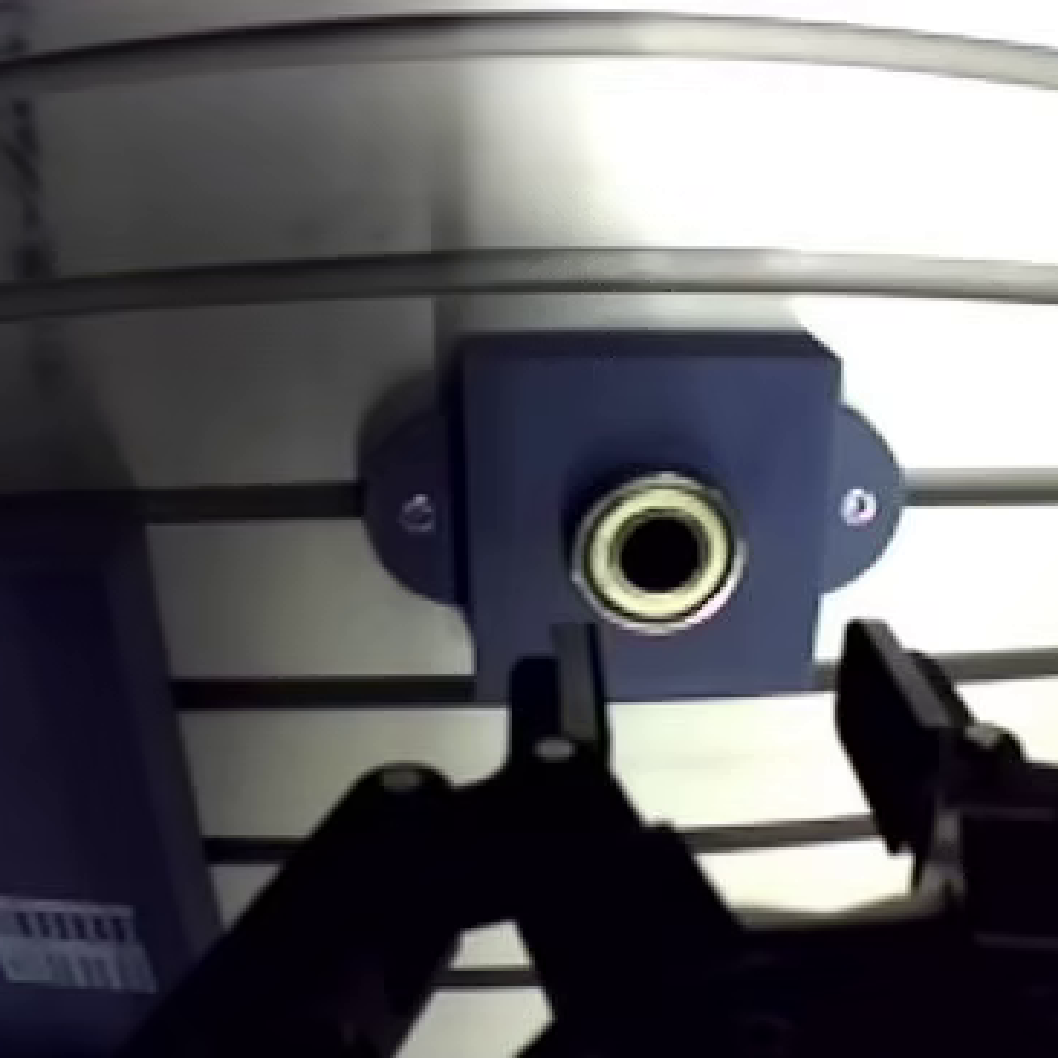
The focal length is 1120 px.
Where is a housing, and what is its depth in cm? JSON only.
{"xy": [524, 435], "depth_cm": 21.3}
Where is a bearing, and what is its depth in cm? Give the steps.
Location: (596, 550)
Endpoints: (584, 597), (729, 514)
Span in the image = sqrt((729 - 584)**2 + (597 - 514)**2) = 167 px
Physical span ~ 3.3 cm
Depth = focal length * physical span / span in the image = 1120 * 3.3 / 167 = 22.1 cm
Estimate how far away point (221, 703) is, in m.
0.269
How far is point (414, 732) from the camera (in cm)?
27.1
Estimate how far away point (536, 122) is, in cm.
21.2
